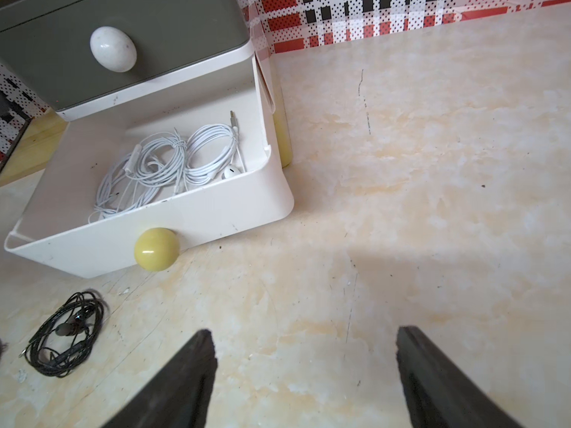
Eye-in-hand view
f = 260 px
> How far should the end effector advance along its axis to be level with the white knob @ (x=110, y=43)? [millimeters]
154 mm
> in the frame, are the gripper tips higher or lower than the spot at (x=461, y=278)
lower
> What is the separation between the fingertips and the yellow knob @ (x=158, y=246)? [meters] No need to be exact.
0.13 m
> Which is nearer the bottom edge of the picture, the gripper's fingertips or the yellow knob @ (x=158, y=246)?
the gripper's fingertips
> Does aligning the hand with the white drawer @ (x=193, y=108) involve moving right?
no
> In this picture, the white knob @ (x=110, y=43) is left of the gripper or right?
left
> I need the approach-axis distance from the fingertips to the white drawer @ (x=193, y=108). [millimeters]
263 mm
